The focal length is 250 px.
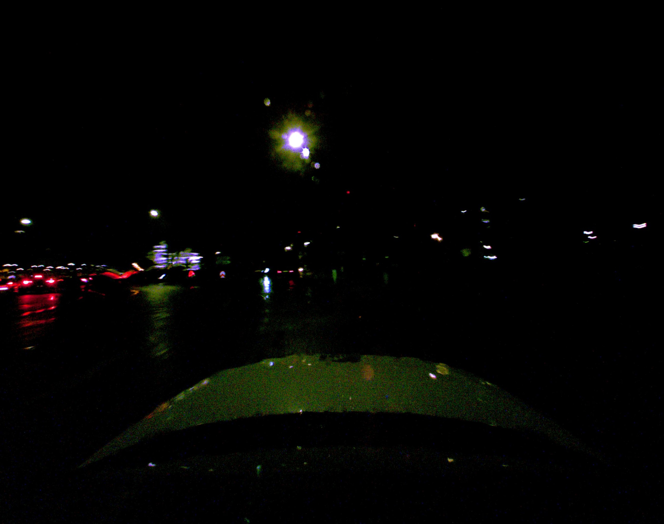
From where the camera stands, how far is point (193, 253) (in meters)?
32.9

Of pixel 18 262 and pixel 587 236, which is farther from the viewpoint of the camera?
pixel 18 262

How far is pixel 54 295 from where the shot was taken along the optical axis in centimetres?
2126

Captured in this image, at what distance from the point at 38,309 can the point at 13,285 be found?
2312 cm

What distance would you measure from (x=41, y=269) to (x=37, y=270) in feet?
1.61

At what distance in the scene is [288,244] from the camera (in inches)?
1082

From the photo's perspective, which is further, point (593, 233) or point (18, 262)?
point (18, 262)

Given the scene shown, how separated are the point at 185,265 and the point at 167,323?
2950 centimetres

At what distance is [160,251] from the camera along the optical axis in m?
31.0

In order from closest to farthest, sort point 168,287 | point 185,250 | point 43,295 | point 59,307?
point 59,307
point 43,295
point 185,250
point 168,287

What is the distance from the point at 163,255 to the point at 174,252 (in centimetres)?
128

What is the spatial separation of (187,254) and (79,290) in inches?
442

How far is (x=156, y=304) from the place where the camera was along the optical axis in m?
11.3

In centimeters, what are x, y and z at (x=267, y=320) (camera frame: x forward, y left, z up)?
(698, 194, -165)

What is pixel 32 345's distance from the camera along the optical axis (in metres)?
5.43

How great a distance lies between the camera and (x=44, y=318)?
27.7ft

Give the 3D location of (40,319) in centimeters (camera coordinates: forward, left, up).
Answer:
(841, 1001, -197)

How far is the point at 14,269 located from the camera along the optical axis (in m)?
37.7

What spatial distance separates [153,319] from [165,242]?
93.5 feet

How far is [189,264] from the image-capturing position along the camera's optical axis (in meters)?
32.6

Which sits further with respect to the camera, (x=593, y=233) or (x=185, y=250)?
(x=185, y=250)

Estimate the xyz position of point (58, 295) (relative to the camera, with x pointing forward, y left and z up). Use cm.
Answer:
(2141, 2400, -296)

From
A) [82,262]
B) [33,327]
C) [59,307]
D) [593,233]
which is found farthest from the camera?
[82,262]
